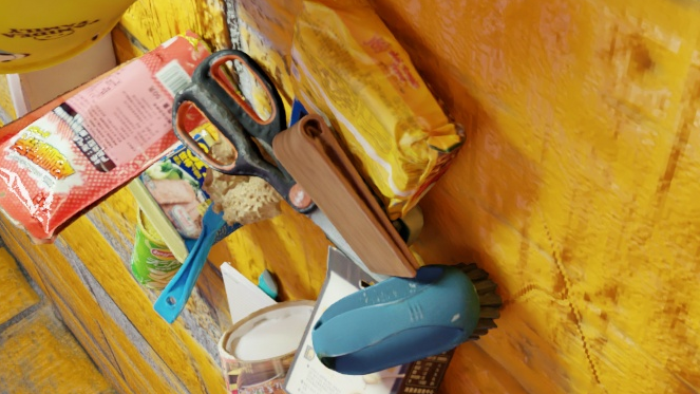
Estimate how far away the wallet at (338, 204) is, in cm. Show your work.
Edge pixels: (289, 127), (412, 277)
True size across the line of sight ≈ 12.2 cm
Size in the image = √((412 - 289)² + (277 - 127)²) = 194 px
Focal length ≈ 970 px
Distance from the camera = focal length × true size / size in the image = 970 × 12.2 / 194 = 61.0 cm
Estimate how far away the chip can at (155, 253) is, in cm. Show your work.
Edge pixels: (137, 214), (178, 269)
True size across the line of sight ≈ 8.0 cm
Size in the image = √((178 - 137)² + (269 - 214)²) = 69 px
Distance from the camera = focal length × true size / size in the image = 970 × 8.0 / 69 = 112.5 cm
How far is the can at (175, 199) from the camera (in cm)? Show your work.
Edge pixels: (128, 185), (186, 259)
True size across the line of sight ≈ 8.6 cm
Size in the image = √((186 - 128)² + (259 - 185)²) = 94 px
Distance from the camera = focal length × true size / size in the image = 970 × 8.6 / 94 = 88.7 cm
